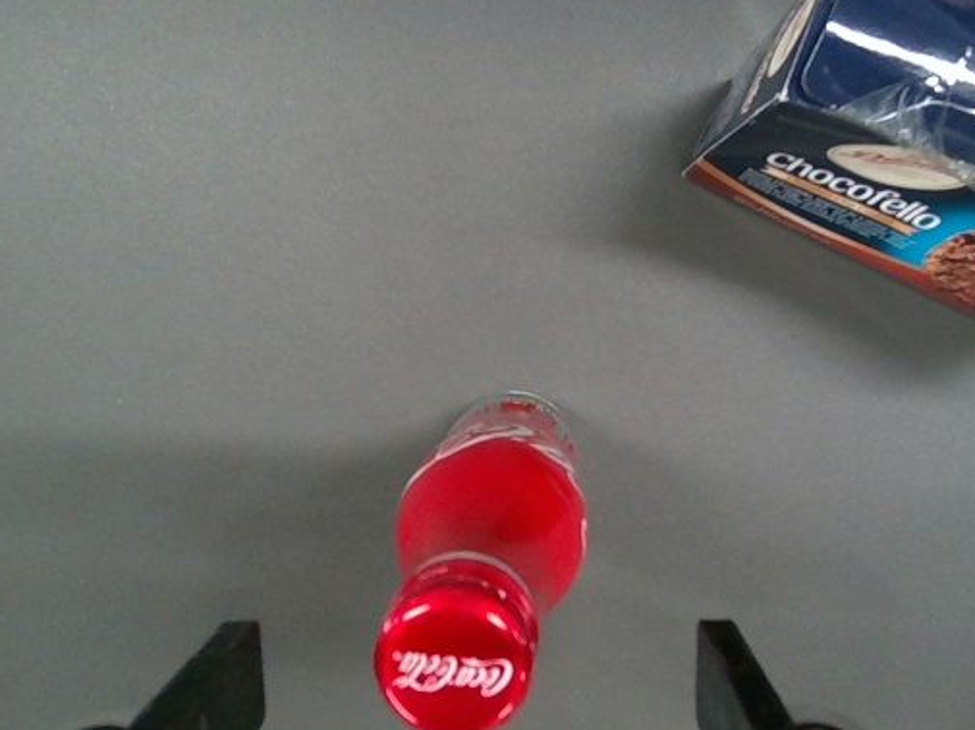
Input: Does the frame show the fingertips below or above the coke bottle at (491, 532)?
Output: below
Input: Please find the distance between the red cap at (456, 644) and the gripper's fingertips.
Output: approx. 1.2 in
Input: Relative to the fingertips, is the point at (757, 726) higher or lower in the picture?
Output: lower
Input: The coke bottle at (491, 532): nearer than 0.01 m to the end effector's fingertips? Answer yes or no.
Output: no
